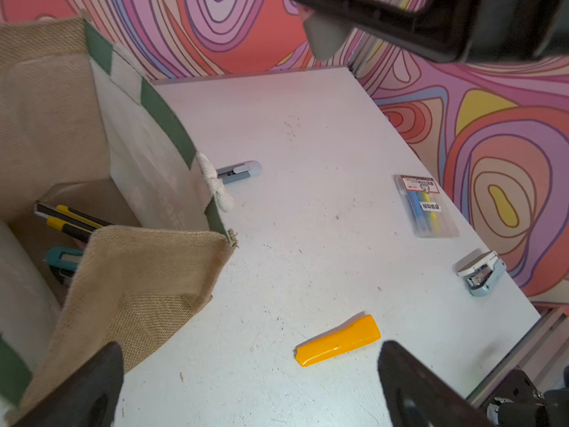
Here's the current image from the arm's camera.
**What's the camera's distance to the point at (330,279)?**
The depth is 17.8 in.

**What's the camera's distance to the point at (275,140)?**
The depth is 21.7 in.

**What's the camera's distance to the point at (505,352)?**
The depth is 20.3 in.

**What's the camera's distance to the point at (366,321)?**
The depth is 16.8 in.

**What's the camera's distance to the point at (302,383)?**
The depth is 14.4 in.

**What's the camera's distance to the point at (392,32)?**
The depth is 4.5 in.

